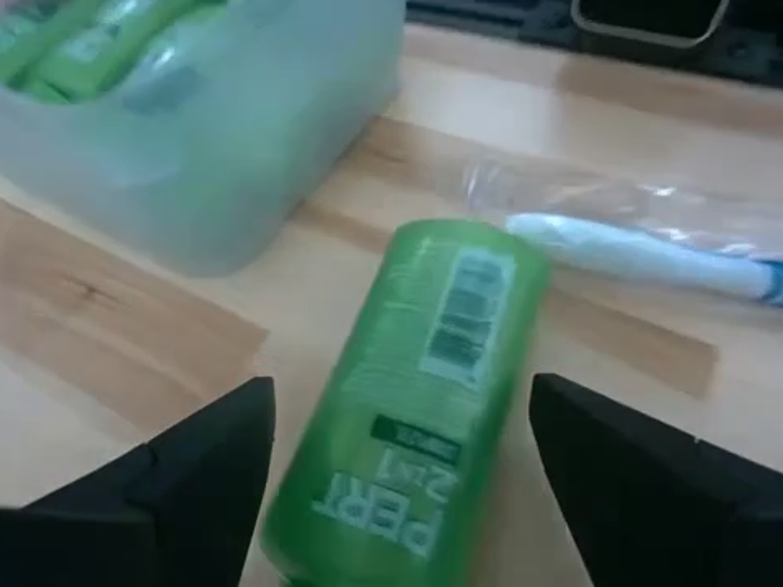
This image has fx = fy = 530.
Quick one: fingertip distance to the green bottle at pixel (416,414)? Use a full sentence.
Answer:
Distance from the claw tips to the green bottle at pixel (416,414) is estimated at 1.4 centimeters.
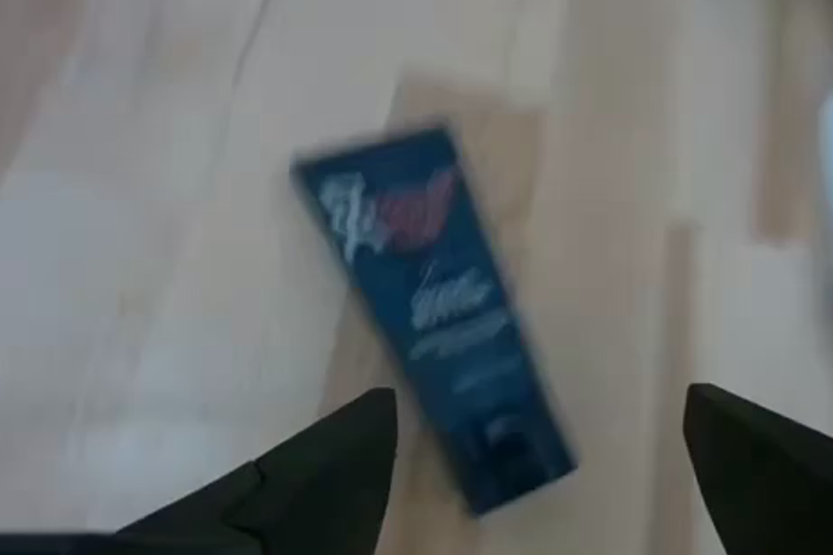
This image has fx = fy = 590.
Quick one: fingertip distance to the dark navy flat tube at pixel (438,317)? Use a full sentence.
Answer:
Distance from the claw tips to the dark navy flat tube at pixel (438,317) is estimated at 4.7 centimeters.
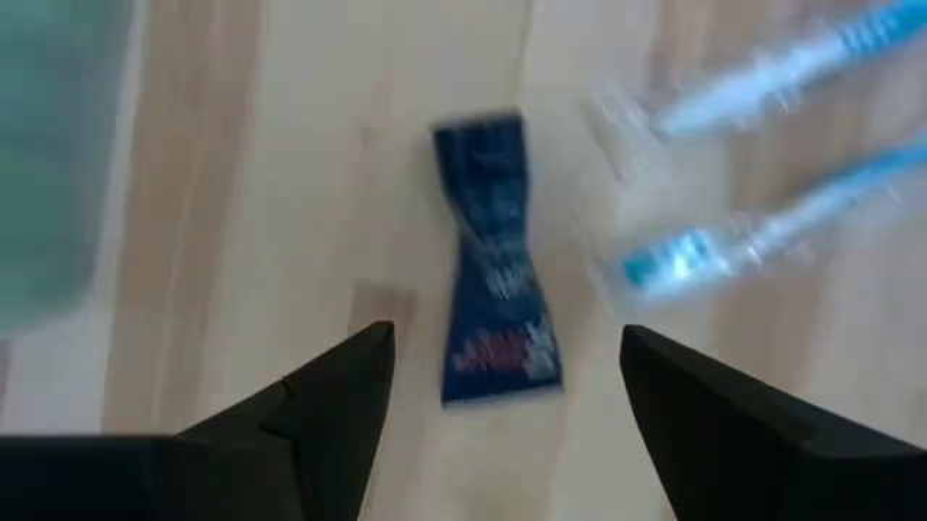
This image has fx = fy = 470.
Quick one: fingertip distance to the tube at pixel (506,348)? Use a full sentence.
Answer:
Distance from the claw tips to the tube at pixel (506,348) is estimated at 5.5 centimeters.
